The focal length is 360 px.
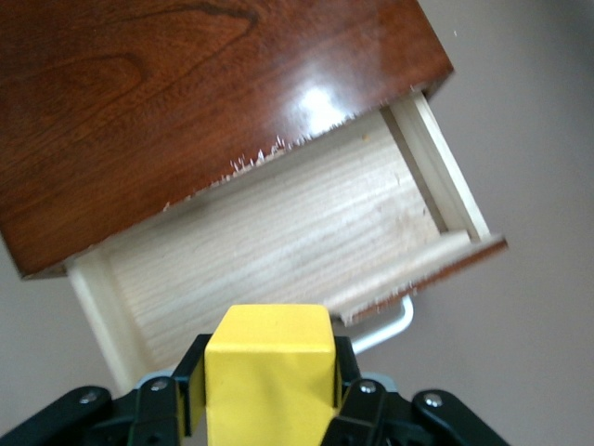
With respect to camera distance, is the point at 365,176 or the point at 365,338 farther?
the point at 365,176

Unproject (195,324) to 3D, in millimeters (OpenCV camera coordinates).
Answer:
(-97, 93, 333)

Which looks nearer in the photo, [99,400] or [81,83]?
[99,400]

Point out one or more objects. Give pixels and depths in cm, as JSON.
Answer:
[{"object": "open drawer", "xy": [279, 252], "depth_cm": 33.7}, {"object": "block", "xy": [270, 376], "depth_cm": 13.5}]

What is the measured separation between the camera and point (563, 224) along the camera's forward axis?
0.466 m

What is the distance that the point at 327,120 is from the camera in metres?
0.257

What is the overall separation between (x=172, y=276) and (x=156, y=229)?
0.047 meters

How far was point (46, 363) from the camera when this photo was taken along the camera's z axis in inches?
17.60

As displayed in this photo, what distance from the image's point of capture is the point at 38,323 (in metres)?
0.450

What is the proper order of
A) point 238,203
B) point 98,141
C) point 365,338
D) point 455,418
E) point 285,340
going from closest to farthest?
point 455,418 → point 285,340 → point 98,141 → point 365,338 → point 238,203

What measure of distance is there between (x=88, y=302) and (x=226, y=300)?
0.370ft

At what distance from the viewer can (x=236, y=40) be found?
0.861 ft

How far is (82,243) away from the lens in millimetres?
250

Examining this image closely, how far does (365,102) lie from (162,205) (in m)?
0.162

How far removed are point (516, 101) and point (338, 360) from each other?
0.492m

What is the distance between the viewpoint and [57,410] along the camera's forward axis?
10.2 centimetres

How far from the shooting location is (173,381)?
0.385 feet

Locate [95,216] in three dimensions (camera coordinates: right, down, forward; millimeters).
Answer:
(-144, -6, 252)
